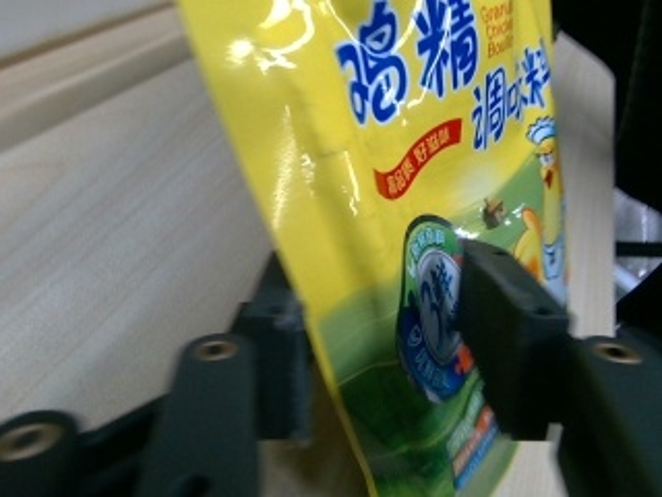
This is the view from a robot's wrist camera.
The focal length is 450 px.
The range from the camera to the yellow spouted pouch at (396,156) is 9 cm.
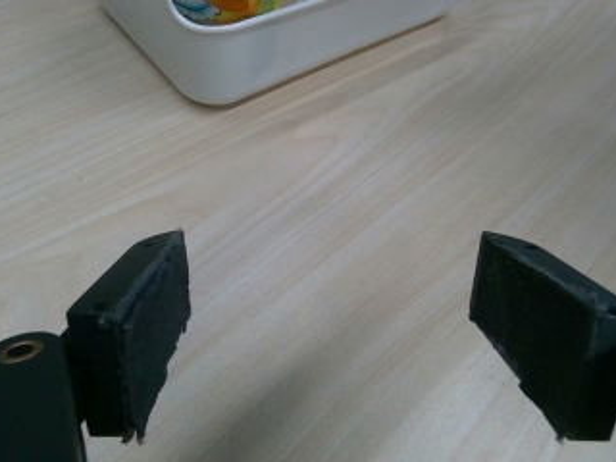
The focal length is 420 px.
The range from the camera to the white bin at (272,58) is 20 cm.
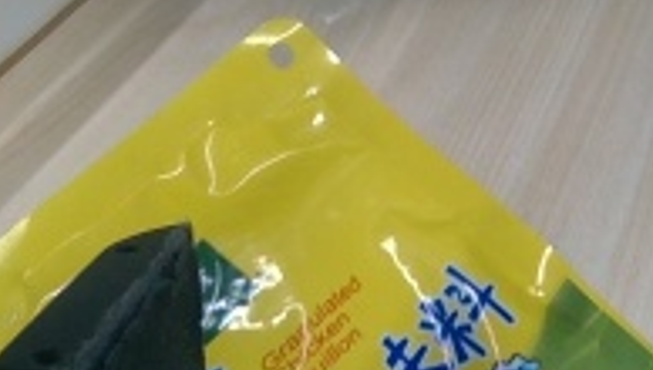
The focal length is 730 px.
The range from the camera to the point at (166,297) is 8 cm.
